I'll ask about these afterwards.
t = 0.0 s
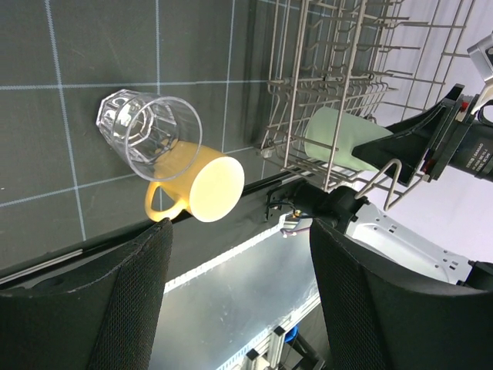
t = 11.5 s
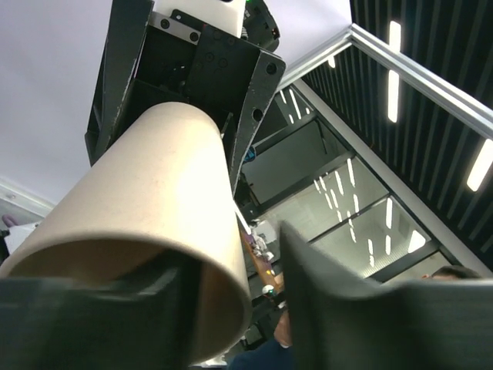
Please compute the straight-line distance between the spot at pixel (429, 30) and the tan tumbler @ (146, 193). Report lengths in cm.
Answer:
312.0
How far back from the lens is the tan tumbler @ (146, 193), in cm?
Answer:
9.1
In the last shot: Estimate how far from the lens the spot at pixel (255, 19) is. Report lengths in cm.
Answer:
26.5
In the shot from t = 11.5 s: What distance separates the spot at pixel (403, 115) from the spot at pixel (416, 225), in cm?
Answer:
169.9
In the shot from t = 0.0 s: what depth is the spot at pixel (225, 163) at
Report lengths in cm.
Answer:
33.8
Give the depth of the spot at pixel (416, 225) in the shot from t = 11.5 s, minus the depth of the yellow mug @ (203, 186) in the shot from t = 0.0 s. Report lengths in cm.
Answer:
389.7
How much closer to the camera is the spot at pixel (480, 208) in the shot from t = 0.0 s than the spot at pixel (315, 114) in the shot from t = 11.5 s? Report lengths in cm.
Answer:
423.2
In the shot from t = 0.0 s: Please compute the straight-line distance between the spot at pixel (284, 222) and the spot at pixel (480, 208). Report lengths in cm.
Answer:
45.5
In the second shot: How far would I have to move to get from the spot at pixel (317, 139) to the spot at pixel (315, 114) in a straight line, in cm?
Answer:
41.3
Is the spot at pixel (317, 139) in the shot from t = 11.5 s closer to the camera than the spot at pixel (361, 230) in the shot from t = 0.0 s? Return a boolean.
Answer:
False
